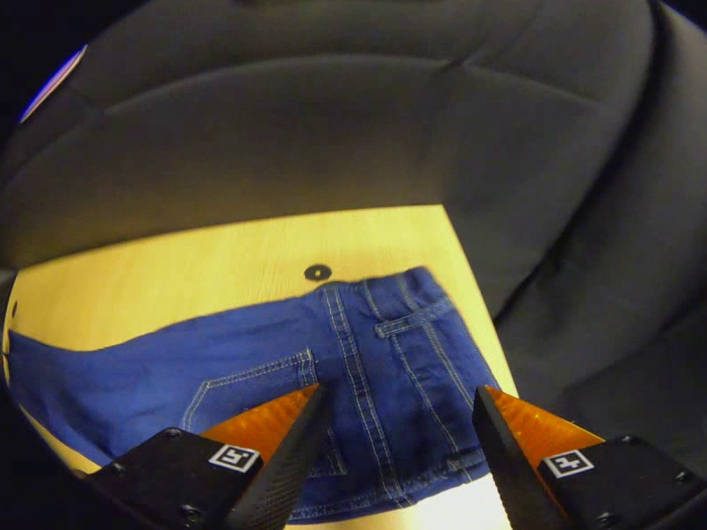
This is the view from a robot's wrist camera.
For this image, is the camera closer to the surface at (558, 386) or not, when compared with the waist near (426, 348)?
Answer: no
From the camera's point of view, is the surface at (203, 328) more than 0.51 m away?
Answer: no
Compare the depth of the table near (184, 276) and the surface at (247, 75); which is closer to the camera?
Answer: the surface at (247, 75)
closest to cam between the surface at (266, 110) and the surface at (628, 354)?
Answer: the surface at (266, 110)
